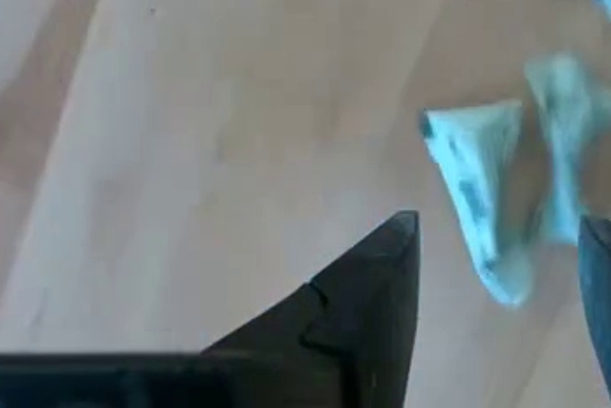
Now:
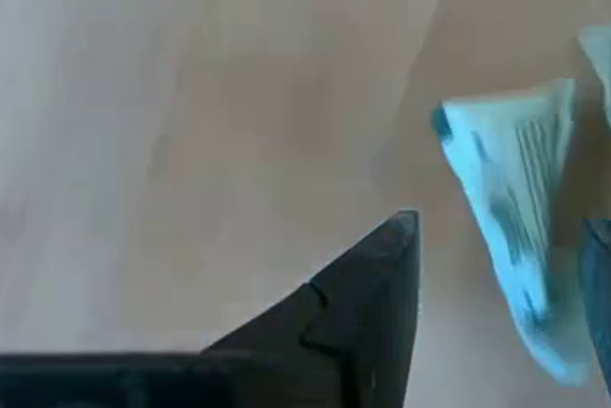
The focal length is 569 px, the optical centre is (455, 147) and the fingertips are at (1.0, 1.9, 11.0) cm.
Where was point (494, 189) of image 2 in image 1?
[463, 174]
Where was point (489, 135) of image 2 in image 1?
[459, 137]
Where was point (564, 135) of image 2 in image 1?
[511, 138]
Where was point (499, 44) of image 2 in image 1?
[467, 73]
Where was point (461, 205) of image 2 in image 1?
[439, 184]
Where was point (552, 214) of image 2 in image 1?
[502, 190]
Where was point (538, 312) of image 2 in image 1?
[489, 258]
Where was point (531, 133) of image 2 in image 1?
[489, 137]
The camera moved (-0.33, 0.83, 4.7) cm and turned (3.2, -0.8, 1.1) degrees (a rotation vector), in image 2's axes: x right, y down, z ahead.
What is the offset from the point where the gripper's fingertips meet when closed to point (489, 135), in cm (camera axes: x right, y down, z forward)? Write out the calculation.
Match in image 1: (459, 137)
Lens distortion: small
Corrected for the turn = (459, 137) rotated by (-3.2, 0.8, -1.1) degrees = (467, 169)
Parallax in y = 169 - 135 = 34 px
Pixels from centre = 169 - 147 = 22 px
Depth = (focal length · move down - pixels from centre · move ahead) / parallax = (569 · 0.83 - 22 · 4.7) / 34 = (472.27 - 103.4) / 34 = 368.87 / 34 = 10.8 cm
Right of the camera = (x - centre x) · depth / focal length = (489 - 455) · 10.8 / 569 = 0.6 cm
Down from the camera = (y - centre y) · depth / focal length = (135 - 147) · 10.8 / 569 = -0.2 cm
From the fingertips = (right, down, depth) - fingertips = (0.6, -0.2, 10.8) - (1.0, 1.9, 11.0) = (-0.4, -2.1, -0.2) cm
If I closed now, would that point be between the fingertips? no
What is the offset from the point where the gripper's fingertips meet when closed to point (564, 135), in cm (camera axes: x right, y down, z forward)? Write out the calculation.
Match in image 1: (511, 138)
Lens distortion: small
Corrected for the turn = (511, 138) rotated by (-3.2, 0.8, -1.1) degrees = (519, 169)
Parallax in x = 519 - 564 = -45 px
Pixels from centre = 519 - 455 = 64 px
Depth = (focal length · move right - pixels from centre · move ahead) / parallax = (569 · (-0.33) - 64 · 4.7) / (-45) = (-187.77 - 300.8) / (-45) = -488.57 / (-45) = 10.9 cm
Right of the camera = (x - centre x) · depth / focal length = (564 - 455) · 10.9 / 569 = 2.1 cm
Down from the camera = (y - centre y) · depth / focal length = (135 - 147) · 10.9 / 569 = -0.2 cm
From the fingertips = (right, down, depth) - fingertips = (2.1, -0.2, 10.9) - (1.0, 1.9, 11.0) = (1.1, -2.1, -0.1) cm
If I closed now, would that point be between the fingertips? no
